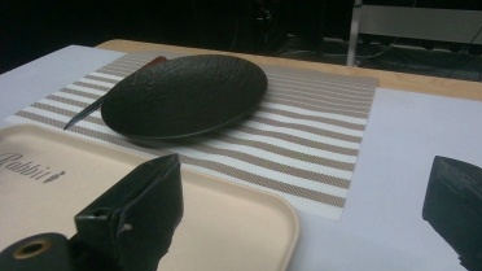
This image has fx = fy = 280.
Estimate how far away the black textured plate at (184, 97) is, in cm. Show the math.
Physical size ≈ 20.4 cm
Opposite edges: (101, 114), (266, 80)
Apparent size = √((266 - 101)² + (114 - 80)²) = 168 px
Depth = focal length · physical size / apparent size = 280 · 20.4 / 168 = 34.0 cm
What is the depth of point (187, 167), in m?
0.283
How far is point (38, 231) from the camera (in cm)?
23.3
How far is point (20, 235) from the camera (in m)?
0.232
